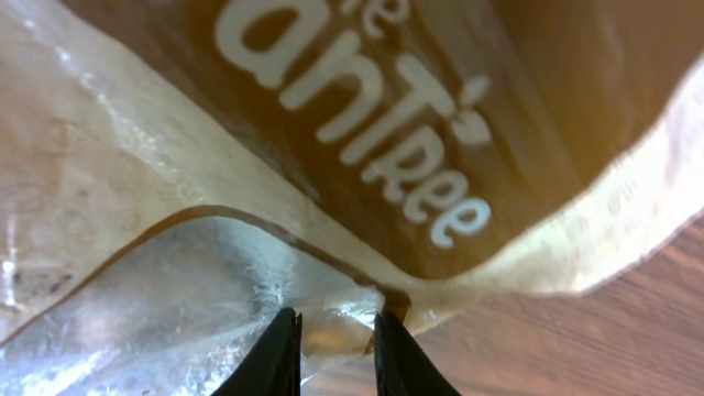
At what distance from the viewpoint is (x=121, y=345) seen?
0.111 m

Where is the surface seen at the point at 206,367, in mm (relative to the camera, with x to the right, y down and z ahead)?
(-46, 55, 114)

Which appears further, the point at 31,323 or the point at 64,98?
the point at 31,323

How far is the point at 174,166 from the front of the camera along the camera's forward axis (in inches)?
3.64

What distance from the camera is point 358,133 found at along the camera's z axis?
8.9 cm

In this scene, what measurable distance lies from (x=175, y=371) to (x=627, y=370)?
0.476ft

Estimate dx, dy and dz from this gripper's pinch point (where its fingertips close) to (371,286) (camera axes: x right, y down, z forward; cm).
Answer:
(0.7, -0.8, 1.0)

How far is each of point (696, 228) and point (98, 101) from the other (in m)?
0.151

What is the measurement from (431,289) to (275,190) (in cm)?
5.3

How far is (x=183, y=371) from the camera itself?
11.6 centimetres

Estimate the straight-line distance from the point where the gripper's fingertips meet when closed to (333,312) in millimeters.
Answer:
14

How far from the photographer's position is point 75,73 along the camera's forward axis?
0.086 metres

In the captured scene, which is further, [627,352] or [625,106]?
[627,352]

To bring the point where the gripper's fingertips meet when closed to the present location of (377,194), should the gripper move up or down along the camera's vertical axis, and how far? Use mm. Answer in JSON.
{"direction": "up", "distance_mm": 35}

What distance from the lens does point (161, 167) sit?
93mm

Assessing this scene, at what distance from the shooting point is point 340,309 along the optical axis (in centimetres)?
10.8

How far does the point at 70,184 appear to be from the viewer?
3.72 inches

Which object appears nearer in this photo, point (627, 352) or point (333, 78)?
point (333, 78)

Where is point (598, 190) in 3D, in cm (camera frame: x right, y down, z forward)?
(6.5, -0.1, 9.2)

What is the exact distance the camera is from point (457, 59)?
7.9cm

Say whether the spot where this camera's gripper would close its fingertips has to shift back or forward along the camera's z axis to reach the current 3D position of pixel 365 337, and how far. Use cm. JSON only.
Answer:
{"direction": "forward", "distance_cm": 1.8}

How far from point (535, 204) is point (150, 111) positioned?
0.335 feet

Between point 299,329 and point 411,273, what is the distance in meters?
0.035

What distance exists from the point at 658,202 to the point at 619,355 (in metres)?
0.052

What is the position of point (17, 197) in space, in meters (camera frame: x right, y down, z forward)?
(-0.089, 0.000, 0.095)
